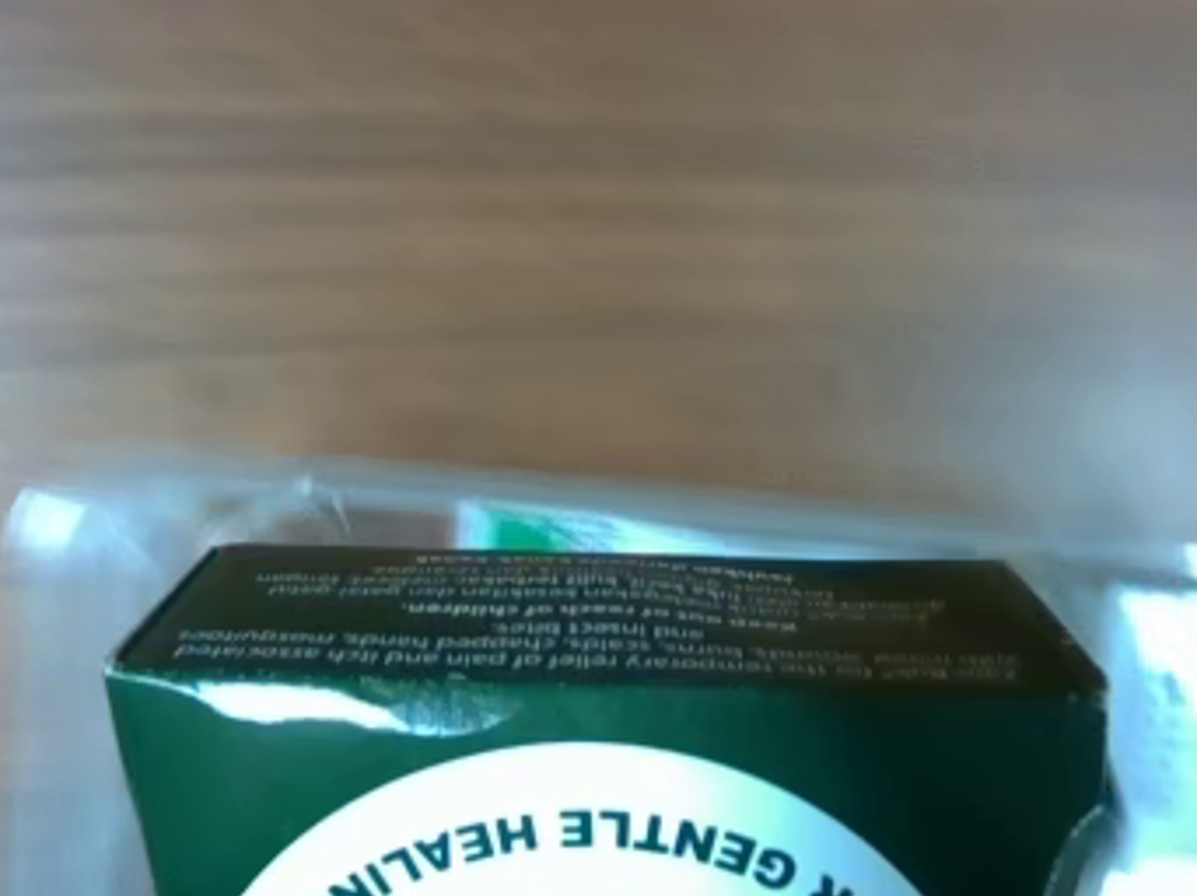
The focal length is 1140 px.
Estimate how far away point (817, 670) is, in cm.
7.2
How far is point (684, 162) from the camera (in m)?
0.295
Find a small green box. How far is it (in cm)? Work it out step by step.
Pixel: (607, 820)
Edge pixels: (148, 850), (1062, 850)
Size in pixels = 1062 - 148 = 914 px
Real size ≈ 5.9 cm
Distance from the camera = focal length * real size / size in pixels = 1140 * 5.9 / 914 = 7.4 cm
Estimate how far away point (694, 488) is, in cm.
30.6
